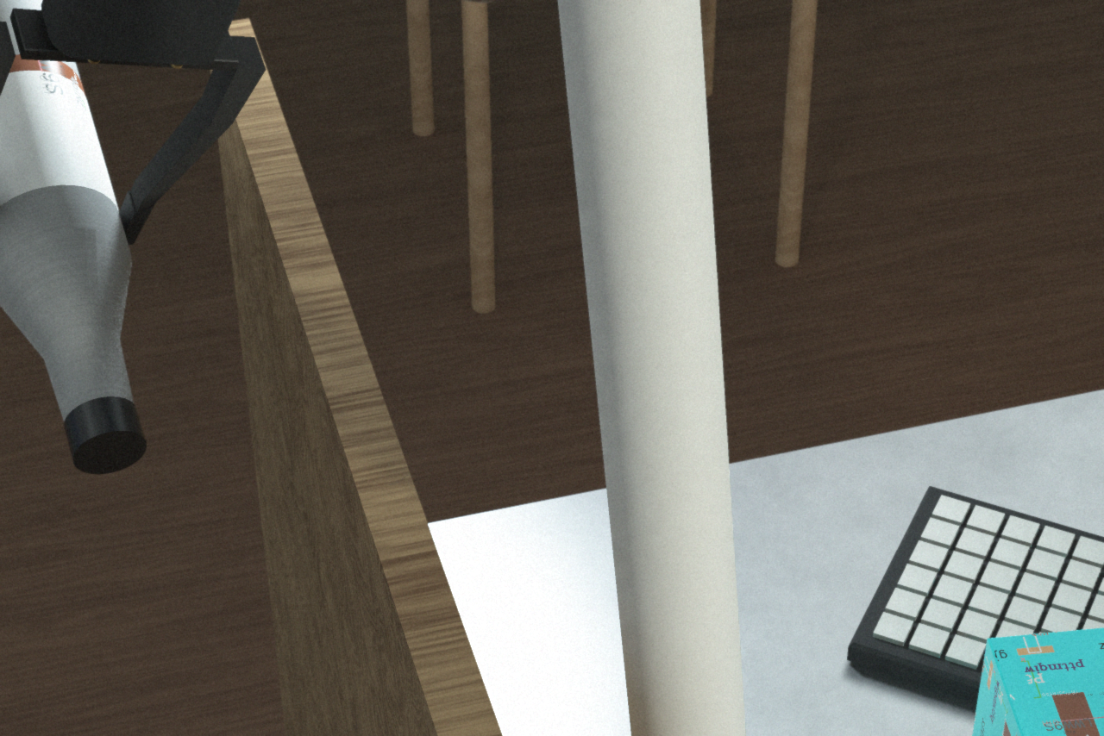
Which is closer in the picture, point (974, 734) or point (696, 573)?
point (696, 573)

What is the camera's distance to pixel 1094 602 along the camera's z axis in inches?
49.48

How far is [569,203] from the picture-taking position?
10.245 ft

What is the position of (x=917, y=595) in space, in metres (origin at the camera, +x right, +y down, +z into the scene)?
(0.186, 0.116, 1.262)

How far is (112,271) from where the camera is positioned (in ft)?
3.36

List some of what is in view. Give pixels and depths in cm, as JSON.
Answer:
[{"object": "bottle", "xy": [65, 255], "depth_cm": 101.3}]

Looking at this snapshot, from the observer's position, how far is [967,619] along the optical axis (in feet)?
4.10

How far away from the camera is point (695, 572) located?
0.79 meters

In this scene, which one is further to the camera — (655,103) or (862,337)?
(862,337)

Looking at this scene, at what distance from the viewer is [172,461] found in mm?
2758

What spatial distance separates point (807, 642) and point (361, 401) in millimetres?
421

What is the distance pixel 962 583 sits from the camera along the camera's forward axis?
4.159ft

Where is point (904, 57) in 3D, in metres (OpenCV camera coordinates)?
(0.481, -0.425, 3.375)

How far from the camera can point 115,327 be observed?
101.7cm

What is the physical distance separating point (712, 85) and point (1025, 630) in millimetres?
2144

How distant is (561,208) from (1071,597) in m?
1.90

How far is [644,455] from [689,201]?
3.55 inches
